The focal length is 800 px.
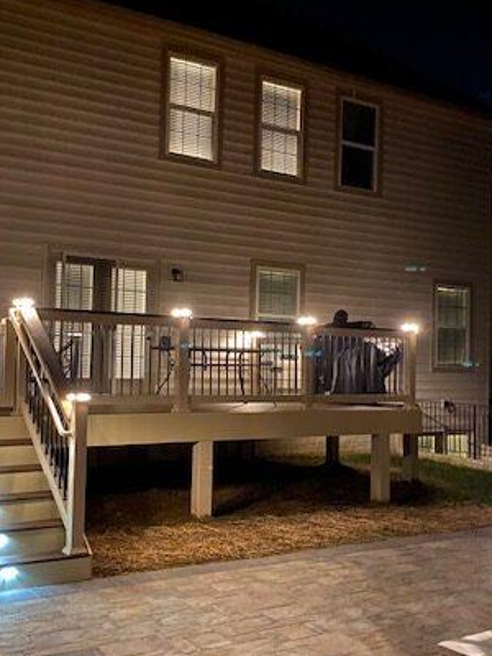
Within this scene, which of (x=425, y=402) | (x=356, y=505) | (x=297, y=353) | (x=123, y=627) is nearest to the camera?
(x=123, y=627)

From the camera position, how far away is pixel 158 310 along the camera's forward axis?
40.9ft

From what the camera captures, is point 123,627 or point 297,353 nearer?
point 123,627

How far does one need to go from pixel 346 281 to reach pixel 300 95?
335 cm

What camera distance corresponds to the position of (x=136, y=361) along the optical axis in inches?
477

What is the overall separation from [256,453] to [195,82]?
246 inches

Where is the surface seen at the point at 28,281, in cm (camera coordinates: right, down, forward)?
(-310, -66, 1146)

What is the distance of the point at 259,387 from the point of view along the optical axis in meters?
12.2

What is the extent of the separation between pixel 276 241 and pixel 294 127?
2.10 metres

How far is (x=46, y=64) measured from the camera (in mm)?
11672

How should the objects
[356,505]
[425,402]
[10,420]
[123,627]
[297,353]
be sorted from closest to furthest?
1. [123,627]
2. [10,420]
3. [356,505]
4. [297,353]
5. [425,402]

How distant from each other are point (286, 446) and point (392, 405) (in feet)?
9.95

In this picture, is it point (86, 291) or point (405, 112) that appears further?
point (405, 112)

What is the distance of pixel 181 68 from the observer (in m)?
12.9

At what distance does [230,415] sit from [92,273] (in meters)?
3.85

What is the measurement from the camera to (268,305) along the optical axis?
13.7m

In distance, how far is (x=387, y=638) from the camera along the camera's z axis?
545 centimetres

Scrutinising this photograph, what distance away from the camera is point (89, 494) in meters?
10.3

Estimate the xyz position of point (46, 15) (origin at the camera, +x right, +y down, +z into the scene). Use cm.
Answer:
(-288, -451, 1166)

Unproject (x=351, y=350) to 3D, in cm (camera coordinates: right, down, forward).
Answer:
(149, 31, 1133)

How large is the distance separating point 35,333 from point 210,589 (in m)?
3.10

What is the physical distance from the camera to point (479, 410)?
16.0m
